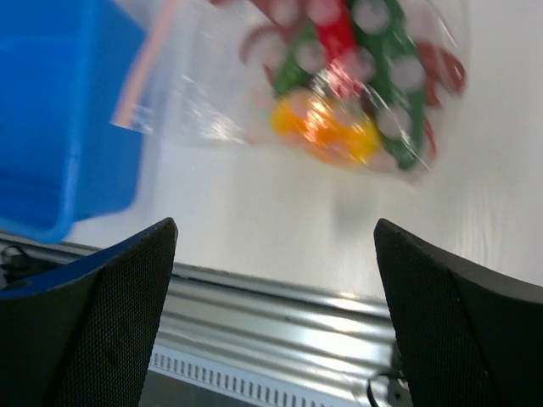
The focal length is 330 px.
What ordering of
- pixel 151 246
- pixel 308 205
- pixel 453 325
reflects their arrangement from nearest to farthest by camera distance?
pixel 453 325 < pixel 151 246 < pixel 308 205

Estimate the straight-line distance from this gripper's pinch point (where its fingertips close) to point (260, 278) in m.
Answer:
0.26

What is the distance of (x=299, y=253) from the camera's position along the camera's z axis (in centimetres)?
38.7

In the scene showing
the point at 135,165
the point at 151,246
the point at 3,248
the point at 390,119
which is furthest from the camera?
the point at 3,248

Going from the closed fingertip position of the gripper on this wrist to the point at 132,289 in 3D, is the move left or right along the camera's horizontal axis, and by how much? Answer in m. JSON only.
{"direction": "left", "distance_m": 0.045}

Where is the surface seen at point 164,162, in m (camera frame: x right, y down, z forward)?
(-0.152, -0.060, 0.453)

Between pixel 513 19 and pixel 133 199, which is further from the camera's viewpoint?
pixel 133 199

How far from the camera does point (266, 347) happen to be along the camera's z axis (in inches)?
15.55

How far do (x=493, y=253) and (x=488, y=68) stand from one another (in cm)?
18.6

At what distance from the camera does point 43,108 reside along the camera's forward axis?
0.53 metres

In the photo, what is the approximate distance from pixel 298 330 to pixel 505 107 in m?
0.32

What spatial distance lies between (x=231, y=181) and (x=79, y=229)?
0.26 meters

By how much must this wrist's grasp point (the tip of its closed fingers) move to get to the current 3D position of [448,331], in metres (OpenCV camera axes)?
(0.047, 0.017, -0.062)

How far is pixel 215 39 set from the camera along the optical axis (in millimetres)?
435

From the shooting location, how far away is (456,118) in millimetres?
338

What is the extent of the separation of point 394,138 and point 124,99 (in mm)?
317

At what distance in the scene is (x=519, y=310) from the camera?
6.3cm

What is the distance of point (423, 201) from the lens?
34.6cm

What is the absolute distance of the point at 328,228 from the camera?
1.237 feet

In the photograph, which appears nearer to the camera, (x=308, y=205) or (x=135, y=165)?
(x=308, y=205)

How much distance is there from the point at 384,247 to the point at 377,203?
0.23 metres

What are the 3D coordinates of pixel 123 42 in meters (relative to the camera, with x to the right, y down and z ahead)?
(-0.183, -0.196, 0.395)

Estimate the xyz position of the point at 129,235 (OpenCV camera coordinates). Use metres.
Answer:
(-0.206, 0.041, 0.467)

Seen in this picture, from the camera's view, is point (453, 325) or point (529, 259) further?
point (529, 259)

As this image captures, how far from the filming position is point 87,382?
83 millimetres

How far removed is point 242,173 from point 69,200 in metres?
0.19

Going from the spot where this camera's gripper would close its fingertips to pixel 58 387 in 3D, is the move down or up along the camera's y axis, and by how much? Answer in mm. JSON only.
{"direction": "down", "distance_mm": 25}
